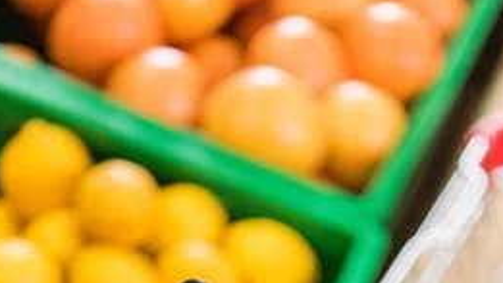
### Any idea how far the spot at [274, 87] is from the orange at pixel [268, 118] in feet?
0.1

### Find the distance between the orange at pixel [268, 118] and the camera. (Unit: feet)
5.0

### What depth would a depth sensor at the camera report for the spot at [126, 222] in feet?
4.8

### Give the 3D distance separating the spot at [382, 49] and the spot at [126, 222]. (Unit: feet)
0.9

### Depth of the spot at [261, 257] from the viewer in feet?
4.7

